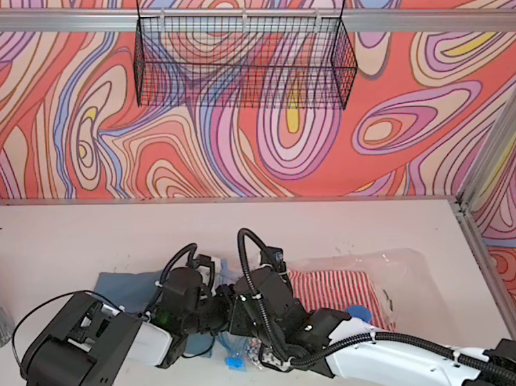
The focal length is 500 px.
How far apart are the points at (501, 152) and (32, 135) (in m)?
1.048
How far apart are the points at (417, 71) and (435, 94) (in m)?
0.065
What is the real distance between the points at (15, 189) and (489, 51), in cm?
107.7
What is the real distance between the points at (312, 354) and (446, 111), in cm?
73.5
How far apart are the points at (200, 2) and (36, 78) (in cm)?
36.1
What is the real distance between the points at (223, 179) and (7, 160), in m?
0.506
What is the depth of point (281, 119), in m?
1.106
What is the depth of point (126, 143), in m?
1.147
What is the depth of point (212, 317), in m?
0.887
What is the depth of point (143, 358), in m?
0.725
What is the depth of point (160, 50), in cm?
98.5
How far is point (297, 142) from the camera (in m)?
1.150
